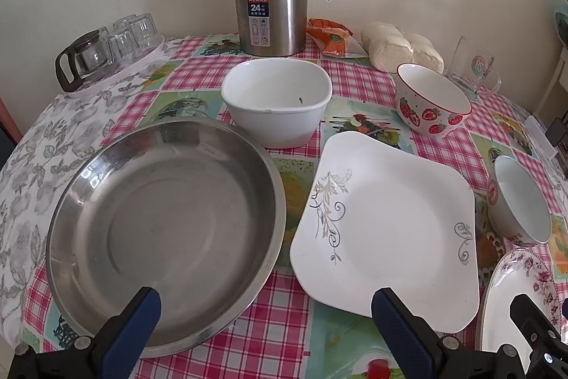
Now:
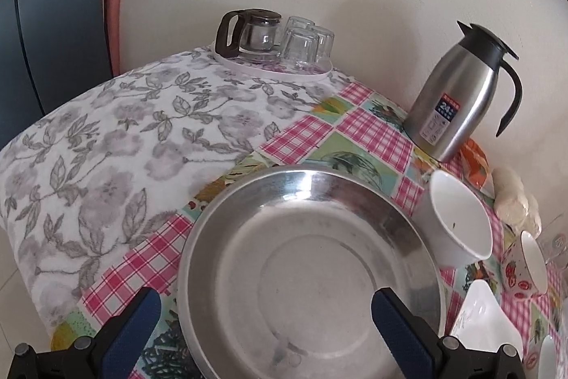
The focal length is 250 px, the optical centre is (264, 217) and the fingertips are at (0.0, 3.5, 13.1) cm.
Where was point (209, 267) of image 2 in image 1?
[69, 253]
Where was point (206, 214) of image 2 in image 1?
[54, 218]
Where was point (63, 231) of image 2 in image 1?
[6, 285]
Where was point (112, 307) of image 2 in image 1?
[36, 313]
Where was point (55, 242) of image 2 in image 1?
[4, 294]
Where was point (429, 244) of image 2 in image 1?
[248, 132]
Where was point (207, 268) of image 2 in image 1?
[67, 255]
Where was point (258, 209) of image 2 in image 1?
[93, 193]
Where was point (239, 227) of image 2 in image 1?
[81, 215]
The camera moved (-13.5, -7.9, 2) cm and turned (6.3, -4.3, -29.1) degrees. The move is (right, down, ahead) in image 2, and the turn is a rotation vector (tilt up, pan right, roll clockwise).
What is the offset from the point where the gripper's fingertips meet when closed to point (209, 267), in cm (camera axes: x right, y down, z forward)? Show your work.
In image 1: (69, 253)
Lens distortion: too large to triangulate
Estimated depth ≈ 18.7 cm
Right of the camera = (x − centre x) × depth / focal length = (209 − 264) × 18.7 / 250 = -4.1 cm
Down from the camera = (y − centre y) × depth / focal length = (267 − 217) × 18.7 / 250 = 3.7 cm
Offset = (right, down, depth) − fingertips = (-4.1, 3.7, 18.7) − (0.0, 3.5, 13.1) = (-4.1, 0.2, 5.6) cm
Between the fingers? no
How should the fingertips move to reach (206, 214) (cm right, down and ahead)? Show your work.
In image 1: (54, 218)
Lens distortion: too large to triangulate
Estimated depth ≈ 19.0 cm
Right of the camera = (x − centre x) × depth / focal length = (206 − 264) × 19.0 / 250 = -4.4 cm
Down from the camera = (y − centre y) × depth / focal length = (214 − 217) × 19.0 / 250 = -0.2 cm
Offset = (right, down, depth) − fingertips = (-4.4, -0.2, 19.0) − (0.0, 3.5, 13.1) = (-4.4, -3.7, 5.9) cm
Between the fingers? no
